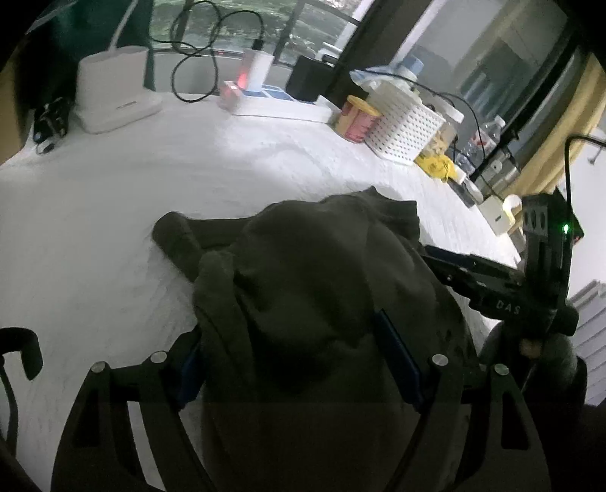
What distance is the white worktop at pixel (114, 189) from the camera at in cm? Format: JSON
Answer: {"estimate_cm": 12.3}
Determine whether pixel (490, 158) is positioned farther from the camera than pixel (244, 289). Format: JSON
Answer: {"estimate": true}
Give an estimate of the distance between the white worktop at pixel (114, 189) and the dark green cloth at pixel (322, 284). Measure in cm. Format: JSON
Answer: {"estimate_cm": 15.8}
camera-to-pixel (119, 133) minus camera-to-pixel (117, 326) in cm? Format: JSON
Answer: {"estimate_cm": 6.5}
The dark green cloth at pixel (322, 284) is how far from the camera in cm? Format: JSON
Answer: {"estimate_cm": 11.7}
Relative to the camera, is pixel (417, 105) nearer than pixel (179, 262)? Format: JSON
Answer: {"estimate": false}
What's the range from the camera to pixel (461, 237) in cm? Format: JSON
Answer: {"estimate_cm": 30.4}
Could you work out the distance between pixel (179, 262) and pixel (461, 237) in cm? Format: JSON
Answer: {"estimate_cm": 37.1}
